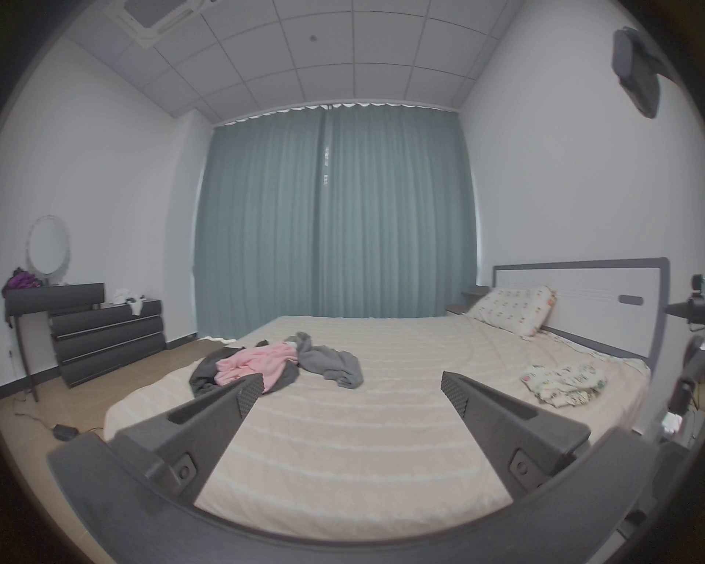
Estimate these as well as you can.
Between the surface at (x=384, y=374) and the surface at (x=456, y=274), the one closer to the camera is the surface at (x=384, y=374).
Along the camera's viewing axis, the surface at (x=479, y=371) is 0.61 m out.
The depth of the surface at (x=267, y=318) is 1.93 m.
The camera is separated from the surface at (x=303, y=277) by 1.89 m.
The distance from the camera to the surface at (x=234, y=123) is 1.84 m.
